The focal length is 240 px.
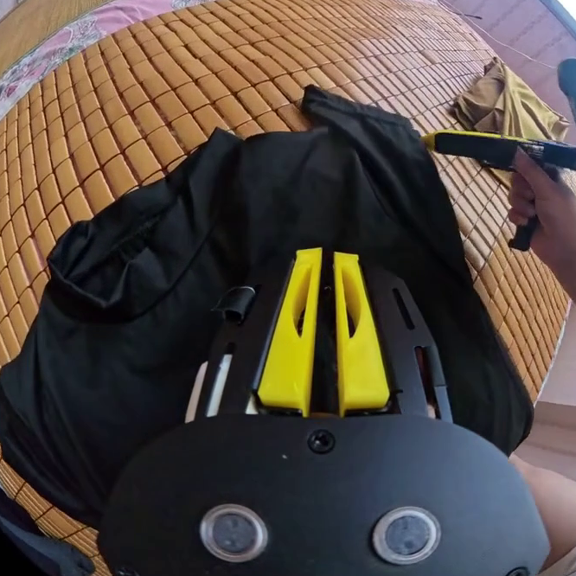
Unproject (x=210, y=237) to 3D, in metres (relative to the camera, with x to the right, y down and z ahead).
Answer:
(-0.058, -0.036, 0.175)

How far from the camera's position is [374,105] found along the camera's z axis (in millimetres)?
220

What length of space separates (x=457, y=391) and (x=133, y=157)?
1.237 feet

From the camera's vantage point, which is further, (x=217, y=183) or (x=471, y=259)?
(x=471, y=259)

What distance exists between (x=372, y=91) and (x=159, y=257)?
0.296 metres

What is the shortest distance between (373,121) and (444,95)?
21.5 cm

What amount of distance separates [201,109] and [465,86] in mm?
475

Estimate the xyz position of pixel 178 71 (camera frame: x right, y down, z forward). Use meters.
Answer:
(-0.131, -0.220, 0.182)

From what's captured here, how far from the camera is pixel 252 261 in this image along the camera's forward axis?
0.588 ft

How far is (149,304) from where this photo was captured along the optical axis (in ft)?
0.536

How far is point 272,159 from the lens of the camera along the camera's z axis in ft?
0.592

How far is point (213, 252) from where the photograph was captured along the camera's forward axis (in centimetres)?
17.6

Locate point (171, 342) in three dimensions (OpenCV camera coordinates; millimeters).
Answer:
(-85, 41, 169)

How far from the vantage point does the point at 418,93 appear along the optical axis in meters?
0.241

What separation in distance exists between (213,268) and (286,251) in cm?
5.7

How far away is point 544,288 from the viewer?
0.261 m

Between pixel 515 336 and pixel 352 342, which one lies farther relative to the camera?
pixel 515 336

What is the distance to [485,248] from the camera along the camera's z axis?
234mm

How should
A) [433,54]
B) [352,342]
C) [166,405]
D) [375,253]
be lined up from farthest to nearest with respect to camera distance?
1. [433,54]
2. [375,253]
3. [166,405]
4. [352,342]

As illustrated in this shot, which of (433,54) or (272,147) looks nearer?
(272,147)

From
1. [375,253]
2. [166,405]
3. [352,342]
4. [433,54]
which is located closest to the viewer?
[352,342]

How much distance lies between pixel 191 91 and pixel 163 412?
0.918 feet

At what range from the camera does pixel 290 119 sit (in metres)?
0.201
